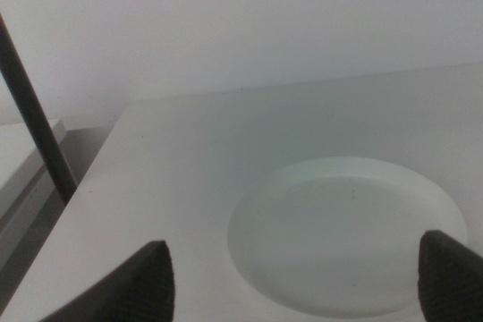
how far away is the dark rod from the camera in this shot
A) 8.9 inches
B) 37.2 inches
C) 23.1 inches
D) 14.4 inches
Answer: D
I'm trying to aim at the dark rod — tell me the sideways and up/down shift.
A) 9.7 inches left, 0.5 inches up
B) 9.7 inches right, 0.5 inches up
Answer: A
